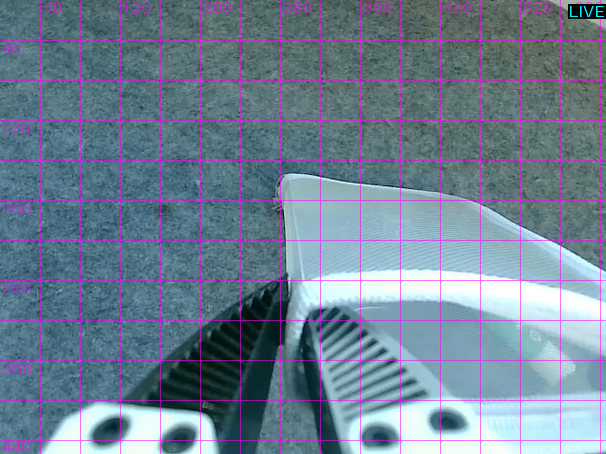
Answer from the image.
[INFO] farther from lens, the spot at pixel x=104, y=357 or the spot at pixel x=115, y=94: spot at pixel x=115, y=94
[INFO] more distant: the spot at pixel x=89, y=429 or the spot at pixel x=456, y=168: spot at pixel x=456, y=168
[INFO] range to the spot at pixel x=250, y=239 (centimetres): 29.2
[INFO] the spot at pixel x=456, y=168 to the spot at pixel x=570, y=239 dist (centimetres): 9.6
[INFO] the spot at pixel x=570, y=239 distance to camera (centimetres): 31.4
